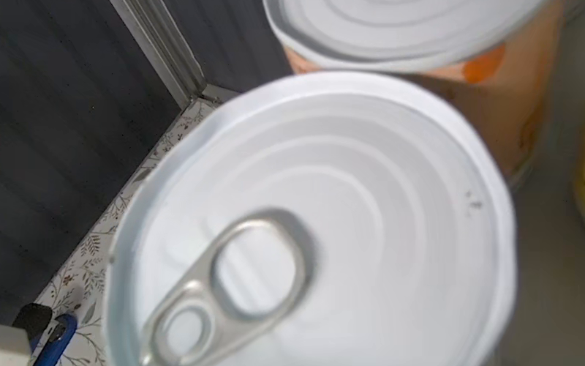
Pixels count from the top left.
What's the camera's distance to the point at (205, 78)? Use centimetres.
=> 83.3 cm.
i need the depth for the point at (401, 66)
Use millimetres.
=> 104 mm.
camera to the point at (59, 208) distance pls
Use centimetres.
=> 72.9 cm.
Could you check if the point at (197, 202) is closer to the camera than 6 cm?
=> Nope.
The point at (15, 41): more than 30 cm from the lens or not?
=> Yep.
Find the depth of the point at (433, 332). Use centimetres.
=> 7.2 cm.
